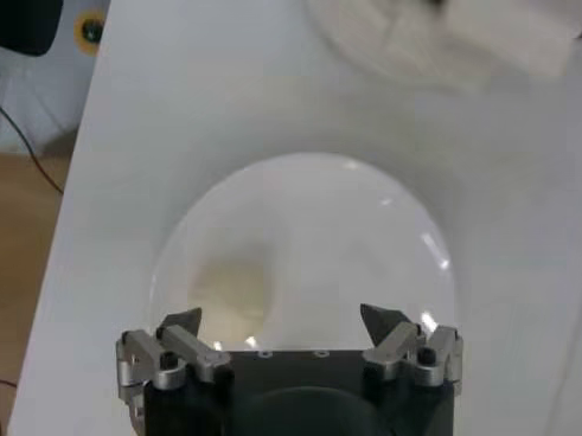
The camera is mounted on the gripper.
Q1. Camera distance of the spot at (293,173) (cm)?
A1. The z-distance from the camera to the spot at (293,173) is 37.1 cm.

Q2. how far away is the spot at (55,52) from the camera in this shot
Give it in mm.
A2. Measured from the camera, the spot at (55,52) is 793 mm away.

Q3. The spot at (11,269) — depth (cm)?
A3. The distance from the camera to the spot at (11,269) is 102.1 cm.

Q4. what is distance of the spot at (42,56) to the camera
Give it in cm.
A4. Measured from the camera, the spot at (42,56) is 78.9 cm away.

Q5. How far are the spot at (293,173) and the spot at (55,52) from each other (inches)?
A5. The distance from the spot at (293,173) to the spot at (55,52) is 28.4 in.

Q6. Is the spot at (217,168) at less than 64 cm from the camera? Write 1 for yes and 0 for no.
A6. 1

